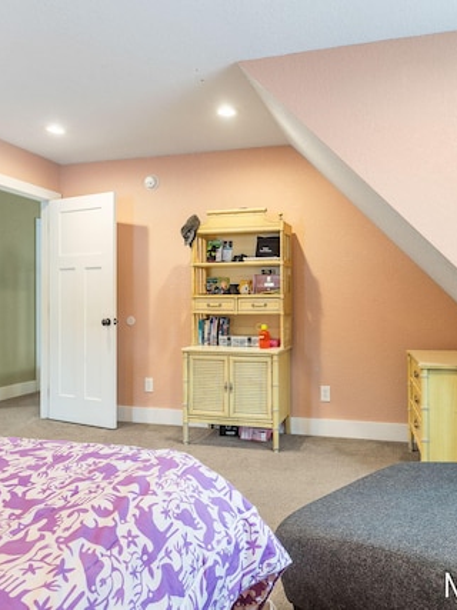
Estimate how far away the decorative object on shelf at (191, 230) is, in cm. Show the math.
Edge pixels: (196, 214), (185, 245)
Real size: about 26.2 cm
Size in pixels = sqrt((196 - 185)^2 + (245 - 214)^2) = 33 px
Focal length: about 410 px
Depth = focal length * real size / size in pixels = 410 * 26.2 / 33 = 325.5 cm
